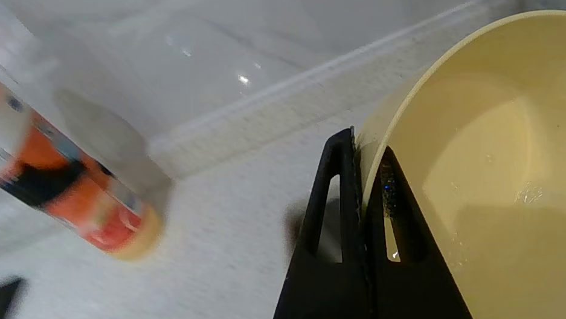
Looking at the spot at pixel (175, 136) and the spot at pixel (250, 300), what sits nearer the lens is the spot at pixel (250, 300).
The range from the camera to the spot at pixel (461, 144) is 162 mm.
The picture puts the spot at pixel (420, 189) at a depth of 161 mm.
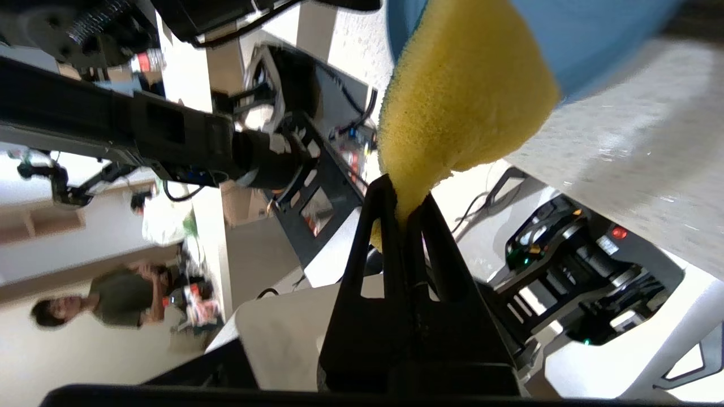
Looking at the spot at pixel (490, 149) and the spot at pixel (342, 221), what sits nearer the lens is the spot at pixel (490, 149).
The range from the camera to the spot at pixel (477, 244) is 1105 mm.
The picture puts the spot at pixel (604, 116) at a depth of 210 mm.
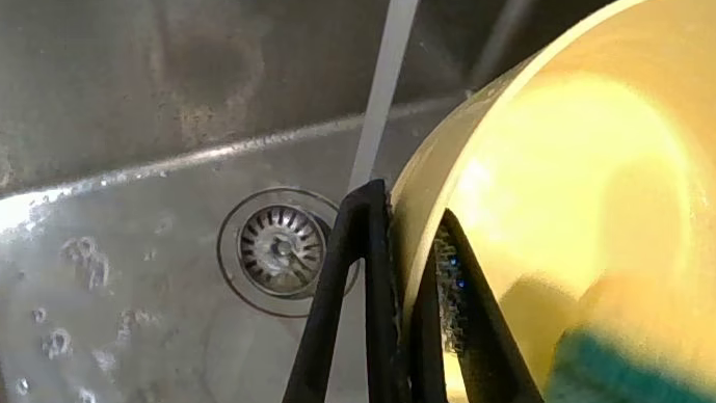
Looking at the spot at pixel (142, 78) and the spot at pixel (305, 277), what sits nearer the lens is the spot at pixel (142, 78).
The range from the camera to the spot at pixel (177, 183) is 521 mm.
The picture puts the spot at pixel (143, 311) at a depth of 467 mm.
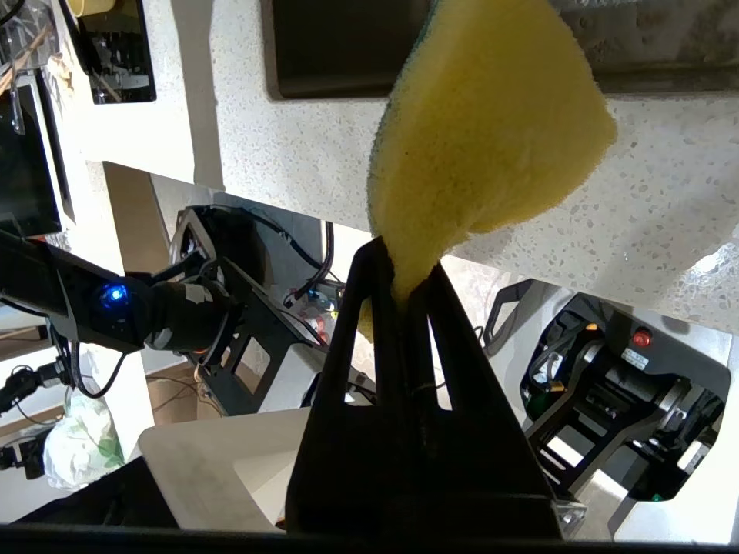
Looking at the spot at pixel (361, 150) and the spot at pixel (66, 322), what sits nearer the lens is the spot at pixel (361, 150).
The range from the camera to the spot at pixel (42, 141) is 1151 mm.
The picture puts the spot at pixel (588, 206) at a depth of 259 mm.
